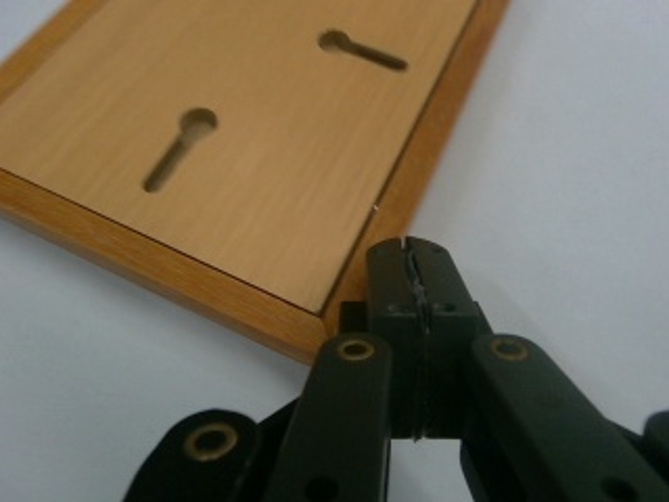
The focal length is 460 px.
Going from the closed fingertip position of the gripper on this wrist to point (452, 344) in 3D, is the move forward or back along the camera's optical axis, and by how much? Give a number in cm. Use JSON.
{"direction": "back", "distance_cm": 3.8}

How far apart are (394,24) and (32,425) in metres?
0.161

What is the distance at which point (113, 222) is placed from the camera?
10.7 cm

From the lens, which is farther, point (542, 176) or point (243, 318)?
point (542, 176)

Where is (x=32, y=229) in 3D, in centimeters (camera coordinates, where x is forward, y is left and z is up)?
(13.2, 8.4, 0.6)

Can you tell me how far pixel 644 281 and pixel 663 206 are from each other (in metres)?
0.029

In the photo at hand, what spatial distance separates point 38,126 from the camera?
0.400 ft

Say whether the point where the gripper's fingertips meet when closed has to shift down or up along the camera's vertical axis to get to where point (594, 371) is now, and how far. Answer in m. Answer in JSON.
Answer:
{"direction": "down", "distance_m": 0.027}

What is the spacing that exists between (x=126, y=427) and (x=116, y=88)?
9.2 cm

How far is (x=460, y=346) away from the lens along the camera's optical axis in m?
0.074

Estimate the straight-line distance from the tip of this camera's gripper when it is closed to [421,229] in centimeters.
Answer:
2.7

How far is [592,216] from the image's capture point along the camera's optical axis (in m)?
0.138

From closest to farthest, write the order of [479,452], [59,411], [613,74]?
[479,452] → [59,411] → [613,74]

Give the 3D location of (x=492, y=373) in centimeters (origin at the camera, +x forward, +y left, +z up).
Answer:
(6.3, -2.2, -1.7)

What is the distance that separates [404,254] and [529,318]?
0.174ft

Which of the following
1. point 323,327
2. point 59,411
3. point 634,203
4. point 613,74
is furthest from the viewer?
point 613,74

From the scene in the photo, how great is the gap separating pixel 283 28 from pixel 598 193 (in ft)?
0.386

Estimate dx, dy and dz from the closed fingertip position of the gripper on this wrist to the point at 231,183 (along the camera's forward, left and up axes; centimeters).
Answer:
(0.7, 4.3, 2.4)

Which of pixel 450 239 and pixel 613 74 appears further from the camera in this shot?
pixel 613 74

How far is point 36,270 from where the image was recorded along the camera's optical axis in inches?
5.22

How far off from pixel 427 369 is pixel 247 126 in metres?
0.087

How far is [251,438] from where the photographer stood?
5.6cm

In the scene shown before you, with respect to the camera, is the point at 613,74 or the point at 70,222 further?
the point at 613,74

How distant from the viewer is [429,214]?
0.454 feet

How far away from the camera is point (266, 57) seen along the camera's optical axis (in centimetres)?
14.5

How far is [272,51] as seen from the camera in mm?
147

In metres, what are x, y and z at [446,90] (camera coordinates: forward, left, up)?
(0.145, -0.036, 0.052)
